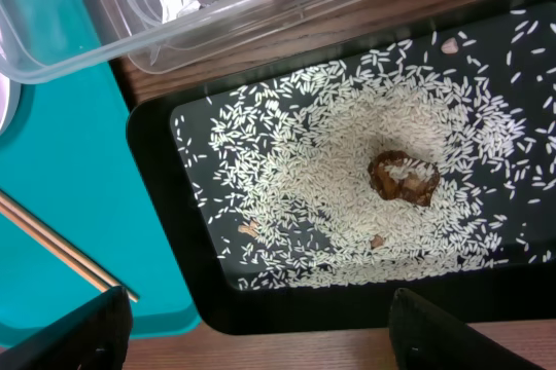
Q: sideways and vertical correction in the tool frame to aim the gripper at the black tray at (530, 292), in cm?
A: You'd move 18.1 cm to the right and 8.7 cm down.
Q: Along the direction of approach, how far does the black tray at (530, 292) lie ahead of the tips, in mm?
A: 100 mm more.
